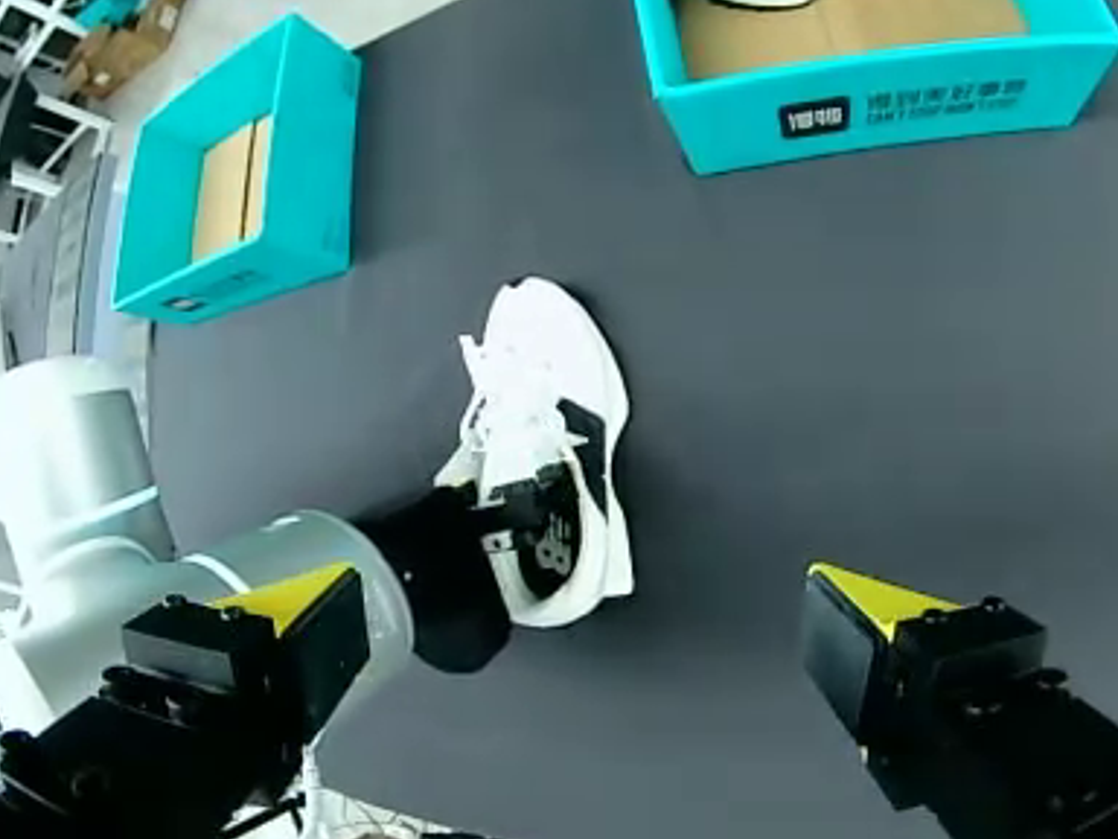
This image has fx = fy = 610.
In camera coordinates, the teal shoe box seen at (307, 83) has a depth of 60.4 centimetres.
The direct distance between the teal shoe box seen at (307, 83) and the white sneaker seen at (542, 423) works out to 48.2 centimetres.
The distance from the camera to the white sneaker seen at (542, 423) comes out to 47.9 centimetres.
